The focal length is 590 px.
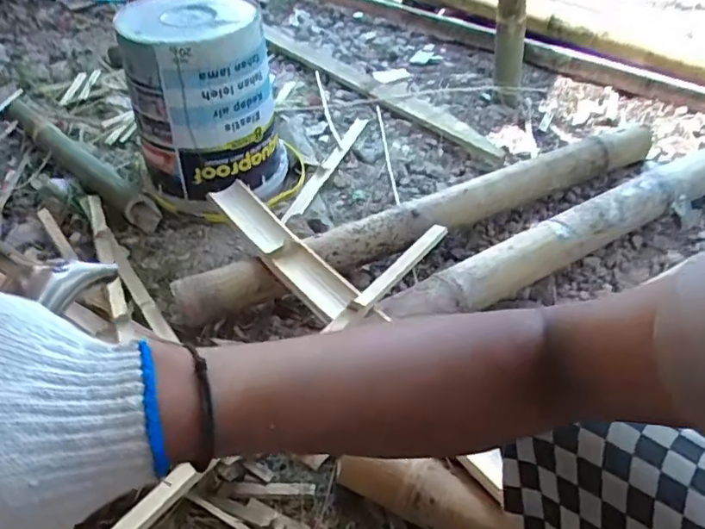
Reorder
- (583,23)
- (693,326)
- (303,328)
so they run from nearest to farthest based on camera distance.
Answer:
1. (693,326)
2. (303,328)
3. (583,23)

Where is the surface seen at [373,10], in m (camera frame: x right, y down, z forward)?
(0.062, -0.746, 1.738)

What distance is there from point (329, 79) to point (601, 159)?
0.687 meters

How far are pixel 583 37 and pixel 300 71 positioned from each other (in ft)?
2.645

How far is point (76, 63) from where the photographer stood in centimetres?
172.3

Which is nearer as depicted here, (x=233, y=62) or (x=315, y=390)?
(x=315, y=390)

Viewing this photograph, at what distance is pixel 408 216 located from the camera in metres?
1.042

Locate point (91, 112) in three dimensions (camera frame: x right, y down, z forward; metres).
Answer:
(-0.645, -0.377, 1.464)

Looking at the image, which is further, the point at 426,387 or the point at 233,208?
the point at 233,208

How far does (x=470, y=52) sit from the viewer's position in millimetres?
1533

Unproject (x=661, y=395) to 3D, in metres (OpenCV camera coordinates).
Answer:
(0.151, 0.064, 0.290)

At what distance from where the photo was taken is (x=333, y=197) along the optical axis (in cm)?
123.7

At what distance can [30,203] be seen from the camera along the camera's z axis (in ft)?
3.983

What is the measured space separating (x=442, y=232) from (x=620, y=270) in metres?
0.357

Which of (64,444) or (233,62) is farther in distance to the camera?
(233,62)

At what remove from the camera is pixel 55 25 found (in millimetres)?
1935

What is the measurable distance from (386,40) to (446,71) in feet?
0.701

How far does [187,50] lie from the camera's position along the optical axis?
0.945 meters

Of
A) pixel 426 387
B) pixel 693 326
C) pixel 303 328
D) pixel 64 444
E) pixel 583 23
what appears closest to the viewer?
pixel 64 444

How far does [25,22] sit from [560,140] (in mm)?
1748

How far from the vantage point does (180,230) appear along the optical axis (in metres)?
1.151

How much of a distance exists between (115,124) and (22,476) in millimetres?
1331

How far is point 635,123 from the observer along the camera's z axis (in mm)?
1318
